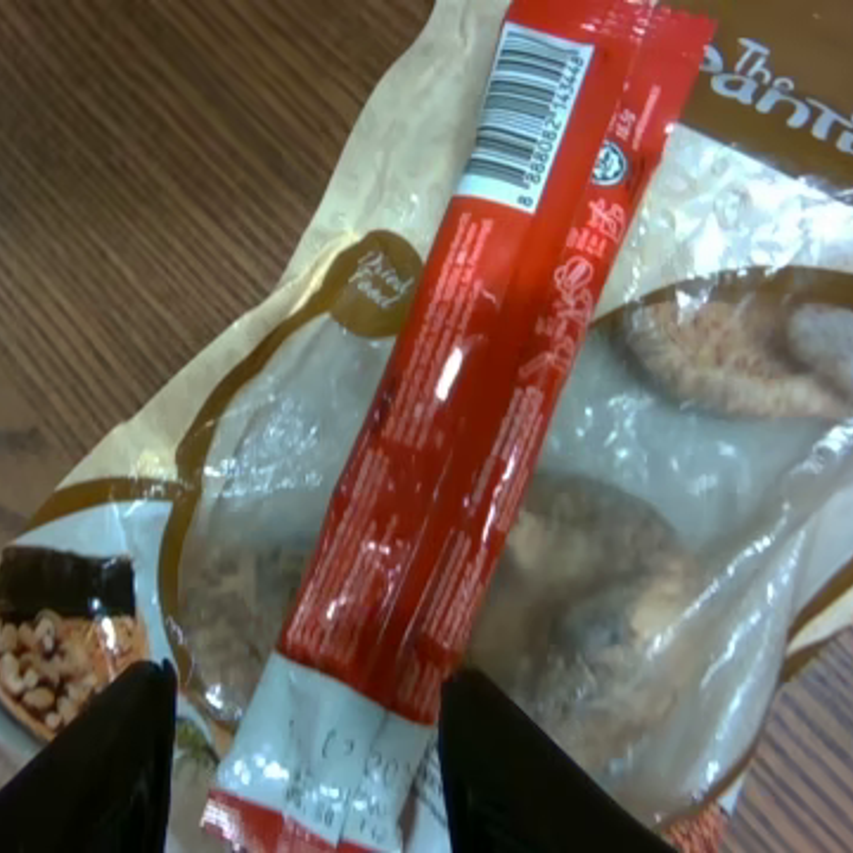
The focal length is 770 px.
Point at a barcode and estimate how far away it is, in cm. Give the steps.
Position in the image: (539, 72)
Edge pixels: (485, 108), (562, 130)
Size in pixels = √((562 − 485)² + (130 − 108)²) = 80 px
Physical size ≈ 1.4 cm
Depth = focal length × physical size / size in pixels = 770 × 1.4 / 80 = 13.5 cm
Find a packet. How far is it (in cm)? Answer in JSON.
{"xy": [771, 477], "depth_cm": 12.9}
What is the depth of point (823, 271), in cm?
12.5
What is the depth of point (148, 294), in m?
0.182
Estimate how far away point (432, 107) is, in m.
0.165
